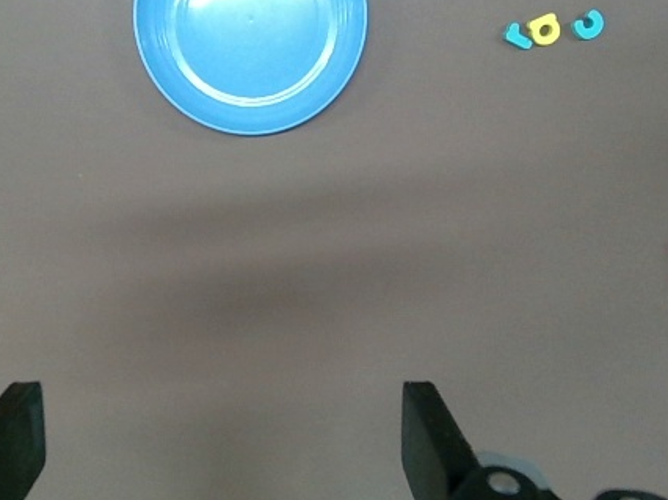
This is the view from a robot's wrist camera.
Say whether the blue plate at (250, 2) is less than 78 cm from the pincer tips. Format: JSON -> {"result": true}
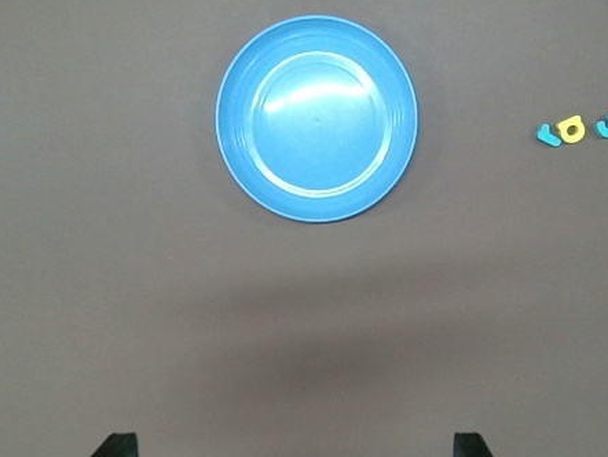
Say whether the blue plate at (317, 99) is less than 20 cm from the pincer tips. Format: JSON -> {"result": false}
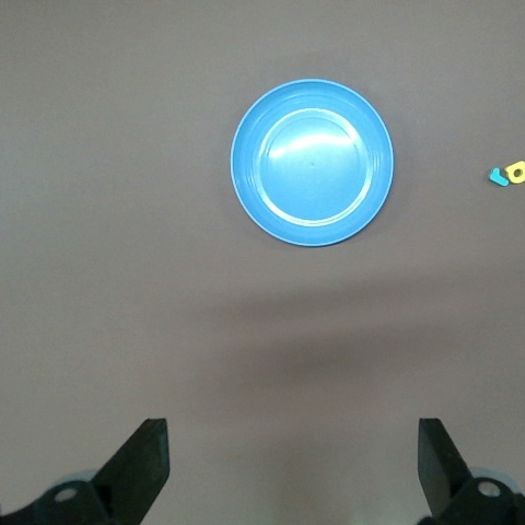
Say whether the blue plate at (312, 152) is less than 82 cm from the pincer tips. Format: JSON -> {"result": true}
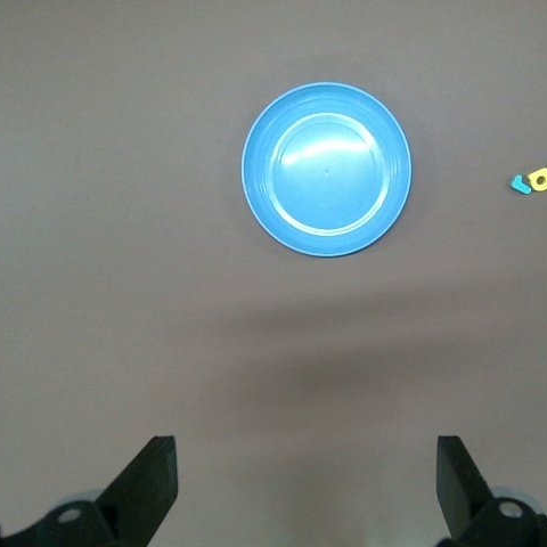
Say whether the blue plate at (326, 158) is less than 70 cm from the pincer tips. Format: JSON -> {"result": true}
